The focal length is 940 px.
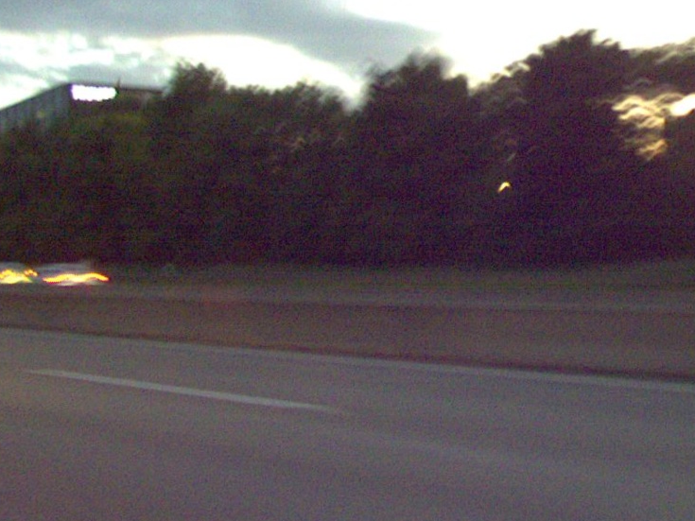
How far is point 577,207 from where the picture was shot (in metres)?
42.1

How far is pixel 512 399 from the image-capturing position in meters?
10.1

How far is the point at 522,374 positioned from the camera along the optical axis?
40.5 ft

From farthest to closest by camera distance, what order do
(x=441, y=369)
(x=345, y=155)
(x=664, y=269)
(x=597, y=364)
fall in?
(x=345, y=155)
(x=664, y=269)
(x=441, y=369)
(x=597, y=364)

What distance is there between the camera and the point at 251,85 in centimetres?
6598

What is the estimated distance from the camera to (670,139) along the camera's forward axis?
41456mm

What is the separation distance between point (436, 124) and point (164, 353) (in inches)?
1304

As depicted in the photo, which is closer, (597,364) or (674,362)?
(674,362)

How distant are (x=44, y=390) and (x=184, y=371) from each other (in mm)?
2367

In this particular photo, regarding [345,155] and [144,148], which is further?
[144,148]

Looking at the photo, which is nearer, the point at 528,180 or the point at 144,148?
the point at 528,180

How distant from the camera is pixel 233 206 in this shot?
64.5 meters

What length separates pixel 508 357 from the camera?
13051mm

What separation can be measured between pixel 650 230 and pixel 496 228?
861 cm

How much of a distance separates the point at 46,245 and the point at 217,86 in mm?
21761

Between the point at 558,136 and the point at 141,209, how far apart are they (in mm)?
40458

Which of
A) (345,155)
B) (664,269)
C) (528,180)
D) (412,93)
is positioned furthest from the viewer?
(345,155)

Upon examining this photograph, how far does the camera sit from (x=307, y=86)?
63377 millimetres

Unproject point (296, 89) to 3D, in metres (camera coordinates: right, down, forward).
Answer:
(-3.33, -11.41, 65.53)

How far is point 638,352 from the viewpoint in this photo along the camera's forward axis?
11610 mm

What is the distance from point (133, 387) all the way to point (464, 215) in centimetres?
3711

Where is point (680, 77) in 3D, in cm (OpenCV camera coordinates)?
(1356, -729, 3714)

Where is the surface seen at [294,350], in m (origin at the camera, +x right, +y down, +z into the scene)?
(-0.86, 1.51, 16.48)
